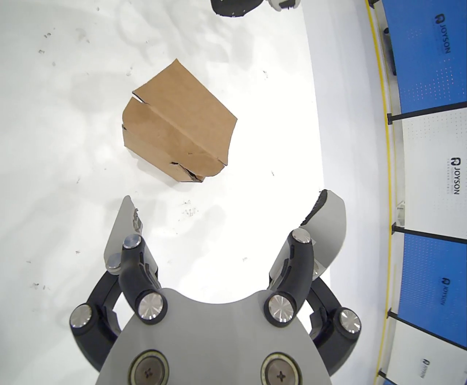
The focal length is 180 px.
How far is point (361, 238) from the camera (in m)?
1.73
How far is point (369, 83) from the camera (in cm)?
159.5
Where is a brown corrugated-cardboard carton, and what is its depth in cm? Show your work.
Pixel: (176, 124)
Edge pixels: (137, 89), (220, 170)
Size in pixels = √((220 - 137)² + (170 - 89)²) = 116 px
Real size ≈ 9.5 cm
Depth = focal length × real size / size in pixels = 180 × 9.5 / 116 = 14.7 cm
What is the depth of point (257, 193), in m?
0.31
